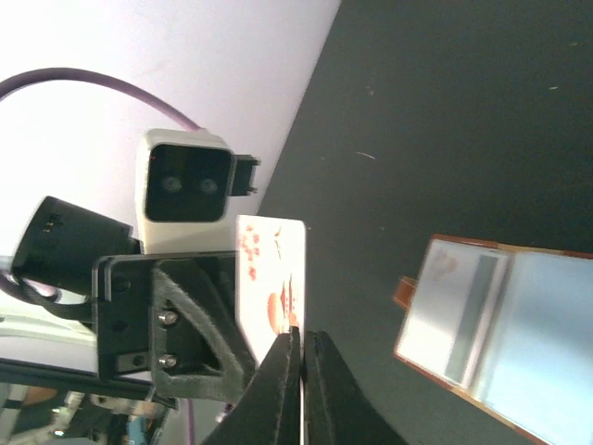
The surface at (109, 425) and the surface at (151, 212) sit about 1310 mm from each other.
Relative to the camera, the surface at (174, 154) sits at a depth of 170 mm.
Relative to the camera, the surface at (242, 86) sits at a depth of 751 mm.
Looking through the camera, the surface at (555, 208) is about 222 mm away.
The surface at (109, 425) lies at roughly 1173 mm from the camera.
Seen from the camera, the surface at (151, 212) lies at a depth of 176 mm.
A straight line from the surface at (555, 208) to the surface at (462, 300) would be 82 mm long.
